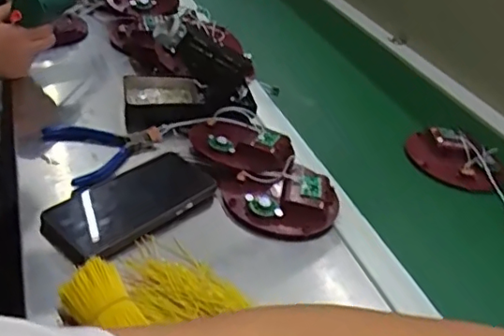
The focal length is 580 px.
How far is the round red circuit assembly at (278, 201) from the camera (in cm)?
58.6
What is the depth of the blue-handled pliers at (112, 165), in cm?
64.2
